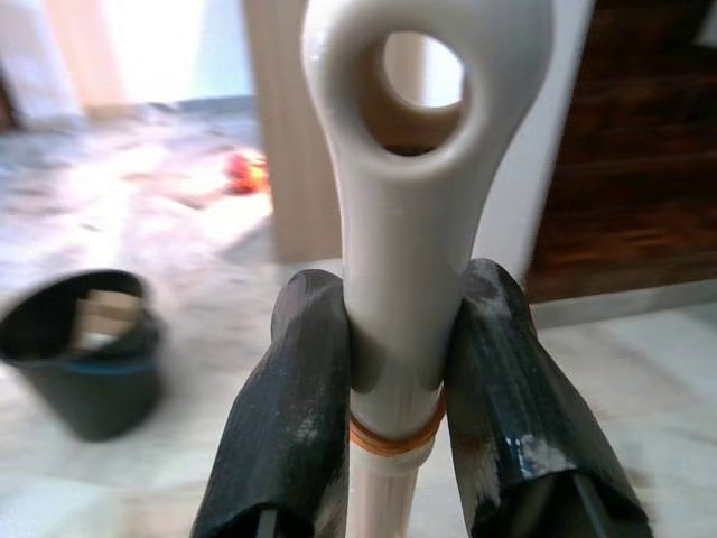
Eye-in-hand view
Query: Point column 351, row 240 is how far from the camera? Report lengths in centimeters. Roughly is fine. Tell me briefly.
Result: Roughly 7 cm.
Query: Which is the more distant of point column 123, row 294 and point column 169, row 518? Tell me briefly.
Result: Point column 123, row 294 is further.
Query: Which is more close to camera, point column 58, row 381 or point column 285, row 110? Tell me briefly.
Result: The nearer one is point column 58, row 381.
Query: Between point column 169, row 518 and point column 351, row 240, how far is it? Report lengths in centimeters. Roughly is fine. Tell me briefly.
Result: Around 94 cm.
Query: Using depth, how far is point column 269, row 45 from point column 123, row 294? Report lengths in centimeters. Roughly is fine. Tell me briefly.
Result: Roughly 65 cm in a straight line.
